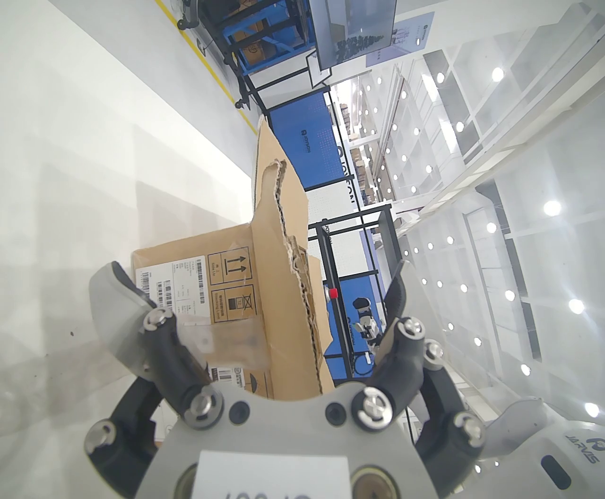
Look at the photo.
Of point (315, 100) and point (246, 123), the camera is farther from point (315, 100).
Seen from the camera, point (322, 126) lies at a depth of 3.49 m.
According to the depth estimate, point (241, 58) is 2.73 m from the camera.
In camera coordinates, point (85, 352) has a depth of 0.20 m.
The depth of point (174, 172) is 0.37 m.
